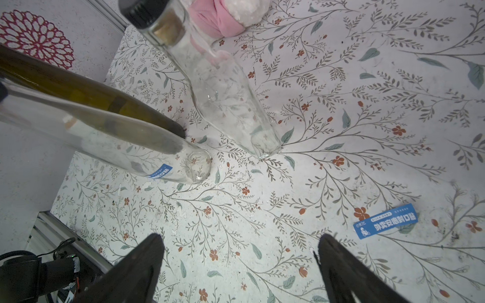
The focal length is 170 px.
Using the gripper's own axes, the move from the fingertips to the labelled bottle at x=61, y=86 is 23.7 centimeters to the left, 5.6 centimeters up and 16.8 centimeters forward.
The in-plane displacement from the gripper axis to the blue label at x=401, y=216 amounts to 21.1 centimeters to the right and 8.7 centimeters down.
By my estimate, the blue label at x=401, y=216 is 22.3 centimeters from the camera.
